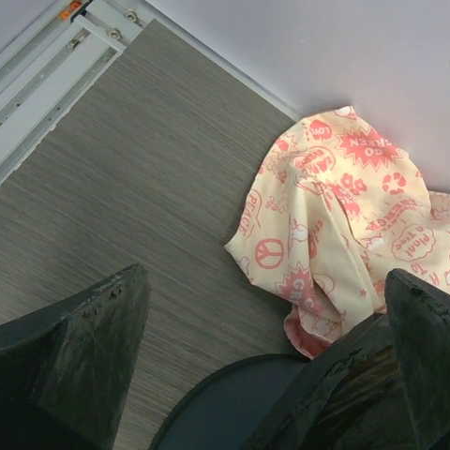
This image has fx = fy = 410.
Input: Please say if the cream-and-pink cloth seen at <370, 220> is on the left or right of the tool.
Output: right
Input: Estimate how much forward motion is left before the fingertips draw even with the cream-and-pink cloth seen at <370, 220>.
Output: ~19.1 cm
